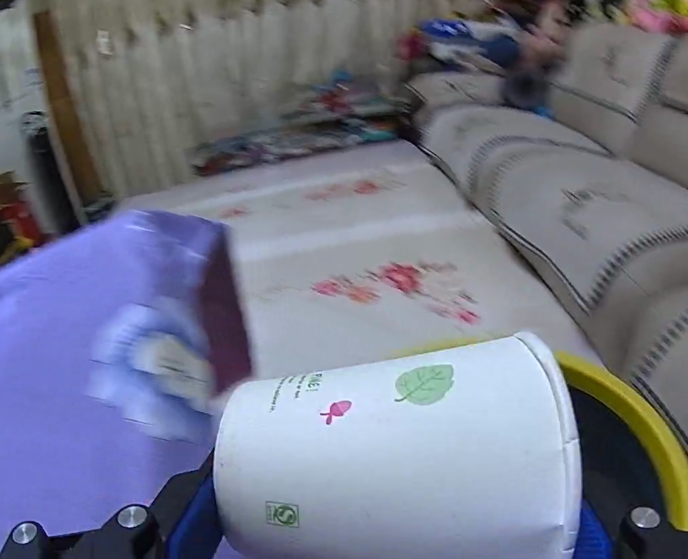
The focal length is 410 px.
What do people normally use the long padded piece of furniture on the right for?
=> It is normally used for sitting or lounging on.
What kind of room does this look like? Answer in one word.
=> Lounge
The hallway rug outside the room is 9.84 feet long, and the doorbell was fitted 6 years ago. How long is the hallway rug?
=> The hallway rug is 9.84 feet long.
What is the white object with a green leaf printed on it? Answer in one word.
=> Cup
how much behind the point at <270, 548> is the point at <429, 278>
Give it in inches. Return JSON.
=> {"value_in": 41.5}
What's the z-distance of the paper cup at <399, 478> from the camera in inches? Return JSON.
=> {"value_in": 3.2}
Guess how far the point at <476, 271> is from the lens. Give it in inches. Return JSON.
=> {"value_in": 44.8}
